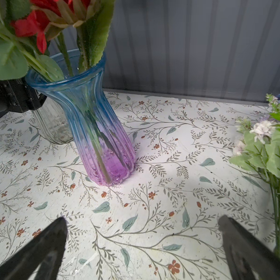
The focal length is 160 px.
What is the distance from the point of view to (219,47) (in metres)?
0.39

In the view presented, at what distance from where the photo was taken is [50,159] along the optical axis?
1.336 ft

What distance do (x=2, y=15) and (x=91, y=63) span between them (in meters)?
0.08

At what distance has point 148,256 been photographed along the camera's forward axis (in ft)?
0.79

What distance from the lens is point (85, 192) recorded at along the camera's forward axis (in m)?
0.33

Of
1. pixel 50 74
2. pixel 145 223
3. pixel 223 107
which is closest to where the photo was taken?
pixel 50 74

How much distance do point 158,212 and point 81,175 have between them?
7.40 inches

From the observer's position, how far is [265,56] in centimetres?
36.1

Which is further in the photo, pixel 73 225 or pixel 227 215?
pixel 73 225

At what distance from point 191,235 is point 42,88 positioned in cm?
27.7

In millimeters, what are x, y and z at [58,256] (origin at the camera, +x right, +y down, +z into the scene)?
(-44, 59, 88)

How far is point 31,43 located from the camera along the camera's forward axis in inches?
5.77

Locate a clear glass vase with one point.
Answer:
(53, 126)

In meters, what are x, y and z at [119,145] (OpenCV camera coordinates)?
(-0.035, 0.008, 0.271)

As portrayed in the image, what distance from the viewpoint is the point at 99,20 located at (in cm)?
15.7

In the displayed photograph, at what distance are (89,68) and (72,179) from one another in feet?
0.83

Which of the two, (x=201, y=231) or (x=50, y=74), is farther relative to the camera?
(x=201, y=231)

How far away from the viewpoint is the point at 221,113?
0.41 metres
